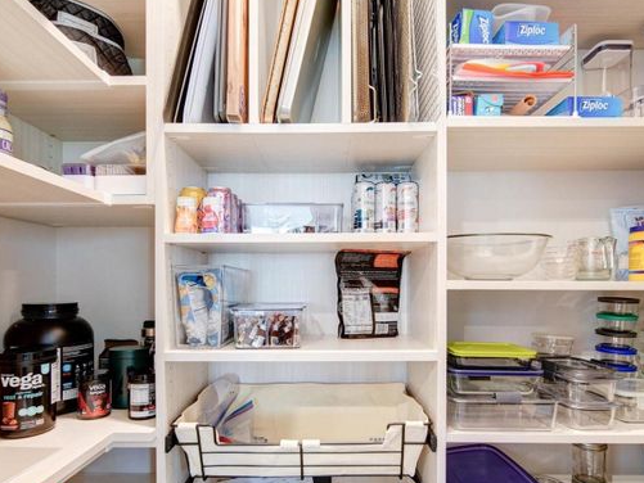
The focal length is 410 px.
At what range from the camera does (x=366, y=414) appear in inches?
47.1

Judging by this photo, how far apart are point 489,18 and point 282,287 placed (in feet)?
3.02

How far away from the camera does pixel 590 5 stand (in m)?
1.22

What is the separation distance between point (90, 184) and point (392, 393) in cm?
102

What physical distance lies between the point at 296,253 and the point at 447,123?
58 cm

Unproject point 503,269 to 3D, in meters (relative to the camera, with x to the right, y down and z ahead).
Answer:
(0.49, 0.08, 1.09)

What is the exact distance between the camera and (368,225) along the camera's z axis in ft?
3.62

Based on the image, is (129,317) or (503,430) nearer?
(503,430)

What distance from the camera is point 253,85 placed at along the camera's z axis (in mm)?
997

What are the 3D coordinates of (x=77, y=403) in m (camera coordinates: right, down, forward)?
(-0.64, 0.43, 1.02)

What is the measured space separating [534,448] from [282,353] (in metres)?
0.97

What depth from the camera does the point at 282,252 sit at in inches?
50.4

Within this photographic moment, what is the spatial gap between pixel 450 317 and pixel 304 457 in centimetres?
68

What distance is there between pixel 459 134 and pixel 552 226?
0.55 meters

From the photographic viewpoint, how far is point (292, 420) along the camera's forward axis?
3.97ft

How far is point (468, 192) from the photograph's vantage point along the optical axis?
137 cm

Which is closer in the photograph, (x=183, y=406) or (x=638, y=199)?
(x=183, y=406)

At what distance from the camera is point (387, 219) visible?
1.08m

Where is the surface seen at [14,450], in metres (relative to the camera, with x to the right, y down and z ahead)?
(-0.63, 0.43, 0.79)

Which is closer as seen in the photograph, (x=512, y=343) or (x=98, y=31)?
(x=98, y=31)

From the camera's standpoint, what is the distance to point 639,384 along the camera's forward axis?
3.61 ft
